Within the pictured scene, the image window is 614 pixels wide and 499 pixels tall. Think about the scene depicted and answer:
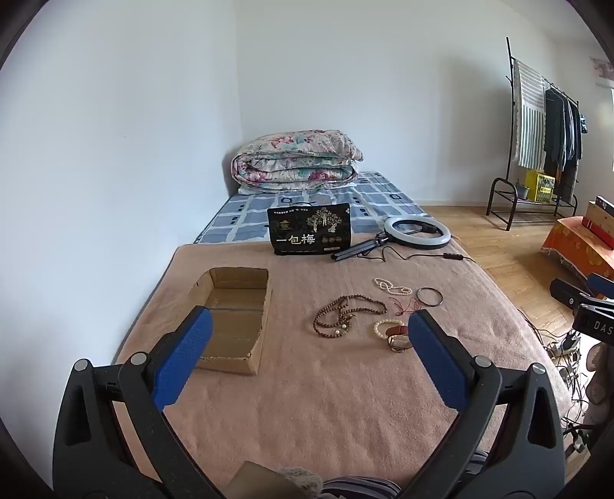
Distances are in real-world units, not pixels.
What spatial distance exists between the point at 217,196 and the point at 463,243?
1.522m

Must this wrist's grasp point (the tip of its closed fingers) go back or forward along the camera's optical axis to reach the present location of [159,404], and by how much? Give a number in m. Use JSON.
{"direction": "back", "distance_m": 0.075}

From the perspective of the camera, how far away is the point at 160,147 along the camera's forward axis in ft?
2.012

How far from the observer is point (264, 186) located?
1.296 m

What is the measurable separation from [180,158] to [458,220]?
1899mm

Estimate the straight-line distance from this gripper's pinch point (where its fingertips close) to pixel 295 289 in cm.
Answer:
45.3

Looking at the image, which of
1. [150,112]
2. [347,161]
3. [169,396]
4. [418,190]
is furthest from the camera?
[418,190]

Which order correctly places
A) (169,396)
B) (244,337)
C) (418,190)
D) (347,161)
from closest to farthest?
(169,396)
(244,337)
(347,161)
(418,190)

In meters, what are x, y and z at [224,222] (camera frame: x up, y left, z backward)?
(0.087, 0.374, -1.018)

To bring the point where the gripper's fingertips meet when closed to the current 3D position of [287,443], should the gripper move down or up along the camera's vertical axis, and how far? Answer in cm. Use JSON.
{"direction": "down", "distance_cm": 26.3}

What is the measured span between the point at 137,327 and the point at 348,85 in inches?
71.54

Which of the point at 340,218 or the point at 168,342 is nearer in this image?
the point at 168,342

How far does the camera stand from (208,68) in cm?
88.4

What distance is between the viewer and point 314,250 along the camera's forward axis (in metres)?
0.700

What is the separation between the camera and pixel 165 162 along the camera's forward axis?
25.71 inches

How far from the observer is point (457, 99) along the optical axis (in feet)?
4.700

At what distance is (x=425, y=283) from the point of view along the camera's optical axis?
0.556m

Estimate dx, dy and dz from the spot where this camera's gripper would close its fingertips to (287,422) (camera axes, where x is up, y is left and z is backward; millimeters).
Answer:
(-245, 31, -157)

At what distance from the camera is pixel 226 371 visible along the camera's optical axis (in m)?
0.370

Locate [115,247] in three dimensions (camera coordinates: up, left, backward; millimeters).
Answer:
(-13, 464, -433)

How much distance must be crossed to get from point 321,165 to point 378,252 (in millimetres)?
745

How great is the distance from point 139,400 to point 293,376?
0.371 meters

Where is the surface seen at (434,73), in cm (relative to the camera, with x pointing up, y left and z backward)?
(135.7, -101.8, -134.2)

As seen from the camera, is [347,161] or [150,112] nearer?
[150,112]

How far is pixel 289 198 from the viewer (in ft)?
4.025

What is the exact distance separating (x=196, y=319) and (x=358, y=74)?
1855 mm

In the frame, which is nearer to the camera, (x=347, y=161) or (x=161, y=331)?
(x=161, y=331)
